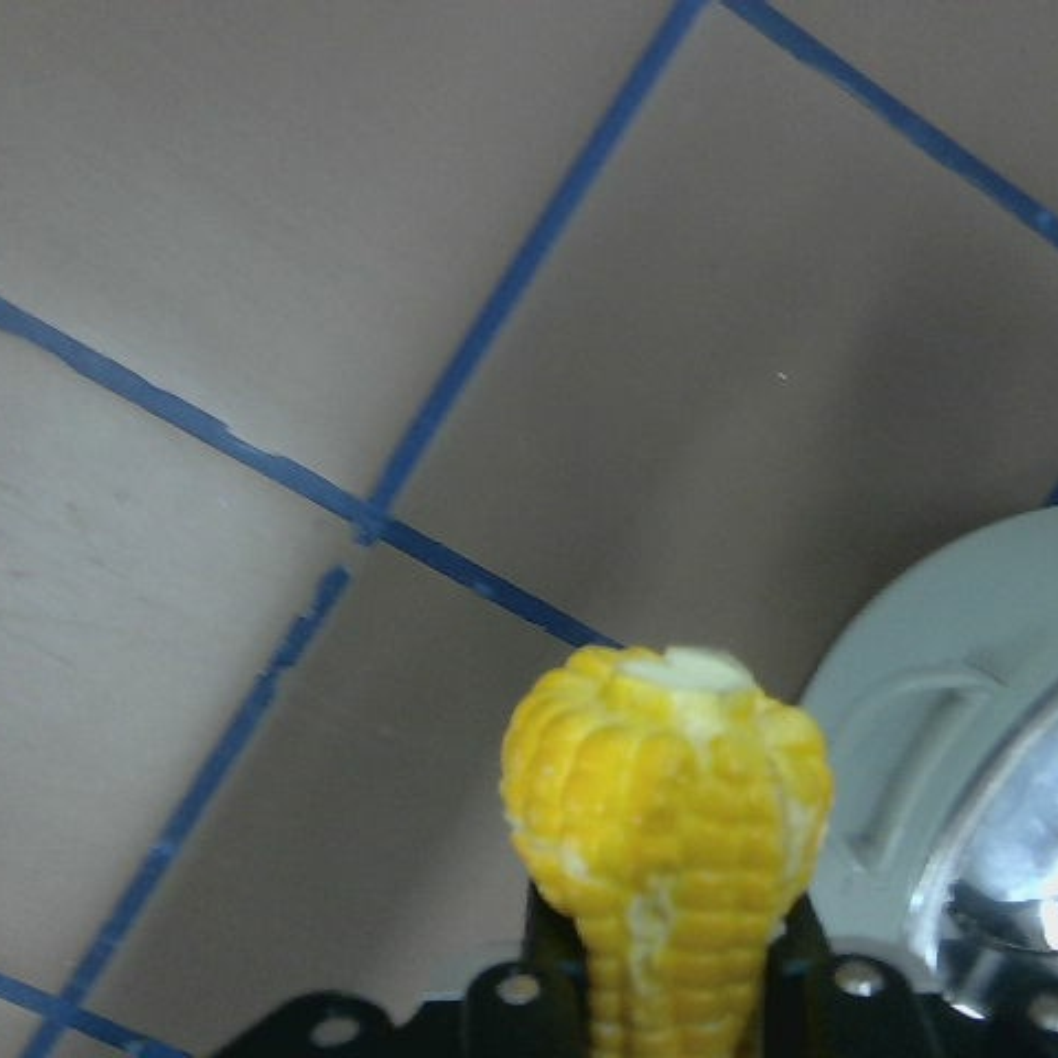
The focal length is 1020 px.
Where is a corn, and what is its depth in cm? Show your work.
Position in the image: (666, 792)
Endpoints: (519, 853), (816, 853)
Size in the image = 816 - 519 = 297 px
Actual size: about 3.7 cm
Depth = focal length * actual size / size in the image = 1020 * 3.7 / 297 = 12.7 cm
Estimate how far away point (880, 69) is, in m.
0.384
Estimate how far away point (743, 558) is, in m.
0.415
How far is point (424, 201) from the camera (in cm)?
36.4
